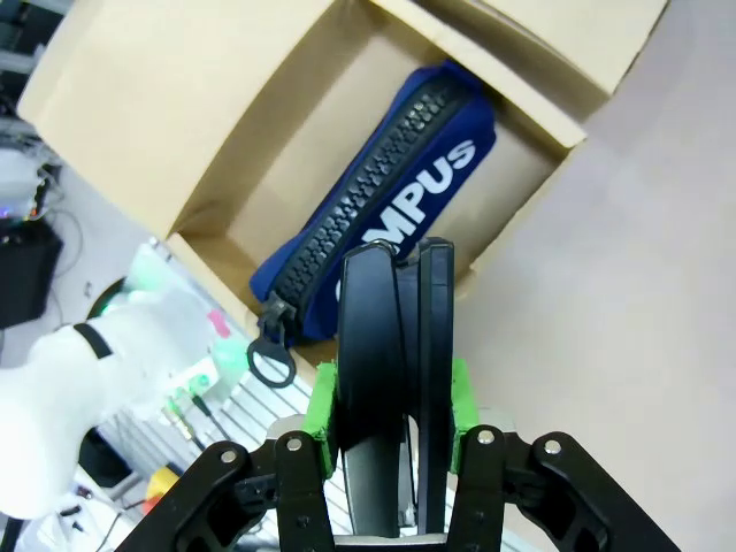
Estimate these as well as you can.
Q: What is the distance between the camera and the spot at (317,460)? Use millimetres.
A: Approx. 105 mm.
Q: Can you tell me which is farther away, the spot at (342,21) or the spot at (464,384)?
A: The spot at (342,21).
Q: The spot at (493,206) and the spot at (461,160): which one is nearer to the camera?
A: The spot at (461,160).
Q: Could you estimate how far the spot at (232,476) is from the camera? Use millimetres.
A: Approx. 93 mm.
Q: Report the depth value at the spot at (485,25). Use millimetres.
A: Approx. 234 mm.
